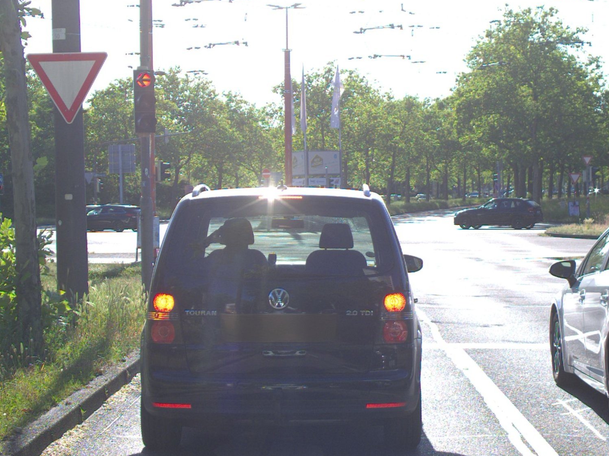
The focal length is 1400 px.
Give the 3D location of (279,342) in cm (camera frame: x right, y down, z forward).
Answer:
(-14, 66, 805)

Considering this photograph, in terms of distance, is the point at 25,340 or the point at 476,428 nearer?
the point at 476,428

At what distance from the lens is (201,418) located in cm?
799

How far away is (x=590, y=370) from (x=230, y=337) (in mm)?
3864

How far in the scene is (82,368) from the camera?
1161cm

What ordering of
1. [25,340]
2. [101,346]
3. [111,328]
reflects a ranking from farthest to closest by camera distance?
[111,328], [101,346], [25,340]

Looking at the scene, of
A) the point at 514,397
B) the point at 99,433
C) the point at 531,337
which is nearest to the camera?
the point at 99,433

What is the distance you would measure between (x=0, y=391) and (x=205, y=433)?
1.61 meters

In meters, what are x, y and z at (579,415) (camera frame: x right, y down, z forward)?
(2.02, 1.37, 10.25)

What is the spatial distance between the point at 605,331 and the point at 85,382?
4007mm

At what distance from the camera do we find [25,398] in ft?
31.7

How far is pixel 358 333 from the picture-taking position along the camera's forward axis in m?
7.99

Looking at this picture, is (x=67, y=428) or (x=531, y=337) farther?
(x=531, y=337)

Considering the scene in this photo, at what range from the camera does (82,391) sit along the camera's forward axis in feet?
33.9

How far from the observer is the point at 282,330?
8.01 m

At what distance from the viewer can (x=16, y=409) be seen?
919 cm

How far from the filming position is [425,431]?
27.6 ft

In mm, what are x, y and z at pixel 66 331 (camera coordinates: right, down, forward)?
(-2043, 882, 12023)

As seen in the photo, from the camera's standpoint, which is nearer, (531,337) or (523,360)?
(523,360)

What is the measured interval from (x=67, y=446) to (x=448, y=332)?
871 cm

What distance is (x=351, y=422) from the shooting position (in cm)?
796

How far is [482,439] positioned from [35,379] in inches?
136

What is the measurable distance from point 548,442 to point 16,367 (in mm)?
4528
